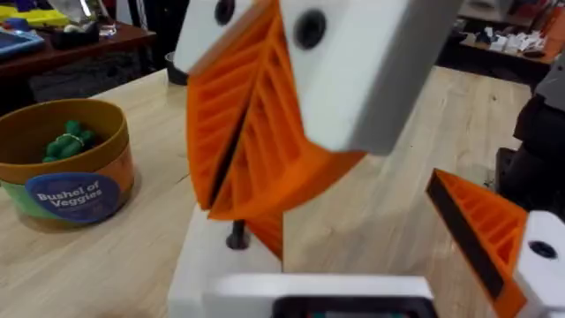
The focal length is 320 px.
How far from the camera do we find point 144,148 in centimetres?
49.1

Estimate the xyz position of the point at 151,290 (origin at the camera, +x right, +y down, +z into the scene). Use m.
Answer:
(-0.122, 0.121, 0.304)

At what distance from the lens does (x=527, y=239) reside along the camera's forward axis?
119 millimetres

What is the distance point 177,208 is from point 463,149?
0.460 metres

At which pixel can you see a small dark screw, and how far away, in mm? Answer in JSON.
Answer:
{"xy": [237, 236], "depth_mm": 110}

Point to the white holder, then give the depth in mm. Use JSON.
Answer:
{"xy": [225, 268], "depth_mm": 98}

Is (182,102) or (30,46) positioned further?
(30,46)

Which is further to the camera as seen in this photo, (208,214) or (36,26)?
(36,26)

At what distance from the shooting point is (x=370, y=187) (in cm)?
44.1

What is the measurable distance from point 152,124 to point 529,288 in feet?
1.796

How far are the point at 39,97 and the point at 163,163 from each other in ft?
8.945

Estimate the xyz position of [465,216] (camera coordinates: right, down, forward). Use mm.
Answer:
(80, 24, 139)

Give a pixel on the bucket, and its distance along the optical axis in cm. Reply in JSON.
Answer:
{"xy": [66, 168], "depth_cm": 30.1}

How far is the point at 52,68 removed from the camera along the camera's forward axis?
1.085m

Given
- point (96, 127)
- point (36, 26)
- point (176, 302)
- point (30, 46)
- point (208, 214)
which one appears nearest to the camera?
point (176, 302)

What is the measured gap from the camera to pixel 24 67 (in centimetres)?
101.3

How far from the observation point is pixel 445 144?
1.788 ft

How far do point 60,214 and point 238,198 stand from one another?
0.296m

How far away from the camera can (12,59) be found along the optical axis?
102.3cm

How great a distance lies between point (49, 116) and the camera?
15.33 inches
